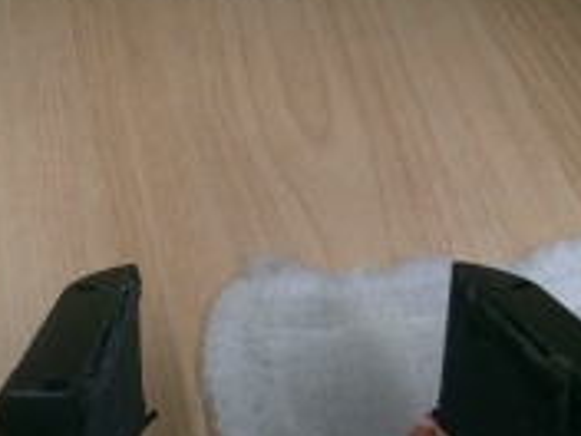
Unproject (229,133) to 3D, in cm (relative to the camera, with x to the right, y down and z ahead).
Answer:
(-1.2, -1.6, 14.0)

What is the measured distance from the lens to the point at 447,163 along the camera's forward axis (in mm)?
145

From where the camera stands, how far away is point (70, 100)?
0.138 metres

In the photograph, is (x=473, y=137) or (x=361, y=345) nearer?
(x=361, y=345)

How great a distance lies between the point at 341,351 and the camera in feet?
0.394

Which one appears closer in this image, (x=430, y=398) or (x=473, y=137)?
(x=430, y=398)

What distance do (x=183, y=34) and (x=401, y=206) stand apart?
5.8 cm

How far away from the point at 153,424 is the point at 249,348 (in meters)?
0.020

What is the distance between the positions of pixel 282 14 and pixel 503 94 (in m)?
0.050

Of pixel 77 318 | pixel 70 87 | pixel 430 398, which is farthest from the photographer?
pixel 70 87

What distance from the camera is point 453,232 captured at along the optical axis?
5.38 inches

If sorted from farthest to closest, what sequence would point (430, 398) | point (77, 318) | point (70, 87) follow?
point (70, 87) → point (430, 398) → point (77, 318)

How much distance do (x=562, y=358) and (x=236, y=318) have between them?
5.9 centimetres

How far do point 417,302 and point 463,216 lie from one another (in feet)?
0.072

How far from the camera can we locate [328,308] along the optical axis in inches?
4.86

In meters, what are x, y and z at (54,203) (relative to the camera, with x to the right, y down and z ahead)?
(-0.042, -0.003, 0.125)

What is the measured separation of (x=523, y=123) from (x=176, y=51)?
0.073 metres

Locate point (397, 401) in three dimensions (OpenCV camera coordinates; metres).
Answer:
(0.017, 0.030, 0.117)

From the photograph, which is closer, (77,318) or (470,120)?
(77,318)

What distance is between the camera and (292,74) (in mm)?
151

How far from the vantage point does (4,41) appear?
14.3cm

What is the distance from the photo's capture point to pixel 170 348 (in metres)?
0.115

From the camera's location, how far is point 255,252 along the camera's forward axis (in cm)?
12.7
